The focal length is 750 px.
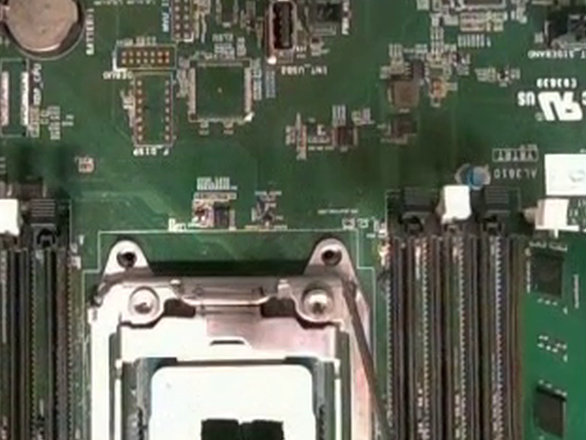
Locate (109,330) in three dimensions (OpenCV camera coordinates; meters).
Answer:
(-0.050, 0.030, 0.201)

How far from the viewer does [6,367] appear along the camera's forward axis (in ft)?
0.65

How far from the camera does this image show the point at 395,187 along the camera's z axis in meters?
0.21

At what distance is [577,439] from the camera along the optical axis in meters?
0.19

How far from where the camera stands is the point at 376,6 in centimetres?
20.8

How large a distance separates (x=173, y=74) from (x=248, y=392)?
0.09 meters

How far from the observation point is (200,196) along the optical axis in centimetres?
20.4

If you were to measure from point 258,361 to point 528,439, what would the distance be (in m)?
0.07

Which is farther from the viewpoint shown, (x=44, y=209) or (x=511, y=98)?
(x=511, y=98)

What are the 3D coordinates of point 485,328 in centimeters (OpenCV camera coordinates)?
(5.1, 2.9, 21.2)

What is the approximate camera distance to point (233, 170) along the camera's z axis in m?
0.20

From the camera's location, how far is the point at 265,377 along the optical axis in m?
0.20

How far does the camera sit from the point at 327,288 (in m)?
0.20

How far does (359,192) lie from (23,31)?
0.10 m

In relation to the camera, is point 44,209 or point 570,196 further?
point 570,196

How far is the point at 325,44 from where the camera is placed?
207 mm

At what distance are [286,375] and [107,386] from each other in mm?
49

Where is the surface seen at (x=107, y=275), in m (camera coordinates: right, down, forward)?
(-0.050, 0.015, 0.200)
